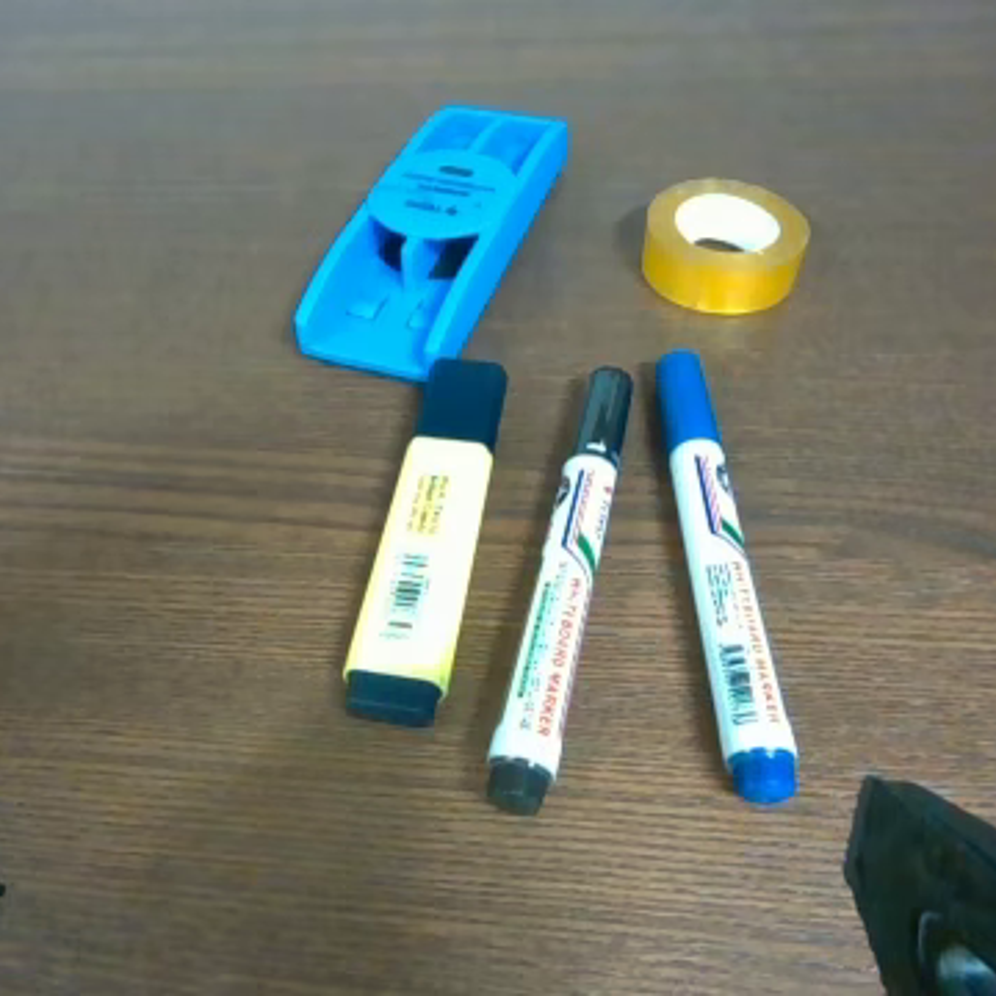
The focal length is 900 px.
If a robot sorting these two by position mixed up its rule and ordered them right-to-left instead of left-to-right, which comes first, the blue-capped marker @ (720, 576) or the black-capped marker @ (557, 587)? Answer in JSON. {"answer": "the blue-capped marker"}
Suppose the black-capped marker @ (557, 587) is dragged straight away from the blue-capped marker @ (720, 576). Which way does it move in the camera's view, right or left? Answer in JSON. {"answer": "left"}
